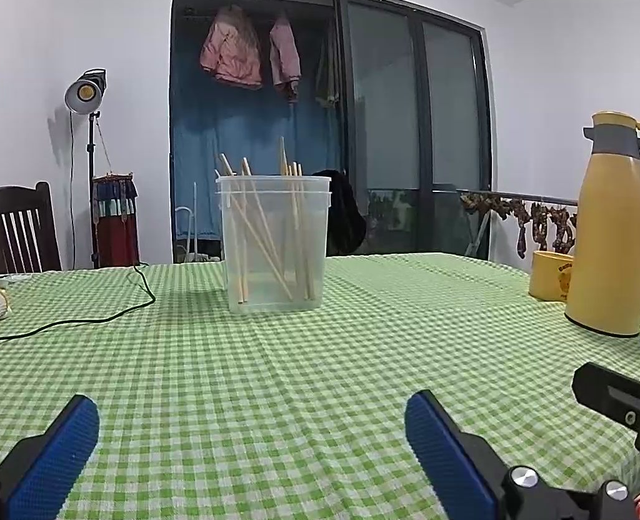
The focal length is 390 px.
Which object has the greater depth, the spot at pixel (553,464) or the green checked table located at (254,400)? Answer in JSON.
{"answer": "green checked table located at (254,400)"}
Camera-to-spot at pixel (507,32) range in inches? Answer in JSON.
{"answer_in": 102.9}
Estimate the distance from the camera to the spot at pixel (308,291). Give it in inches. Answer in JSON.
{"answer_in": 20.4}
